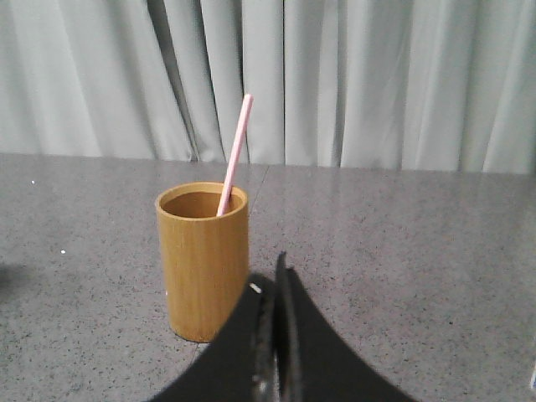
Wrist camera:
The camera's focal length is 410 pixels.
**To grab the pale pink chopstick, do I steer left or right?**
left

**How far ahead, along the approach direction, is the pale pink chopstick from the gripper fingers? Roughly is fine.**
0.26 m

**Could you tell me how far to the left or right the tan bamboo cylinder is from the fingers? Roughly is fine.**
left: 0.06 m

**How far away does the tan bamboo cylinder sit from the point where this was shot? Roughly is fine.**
0.35 m

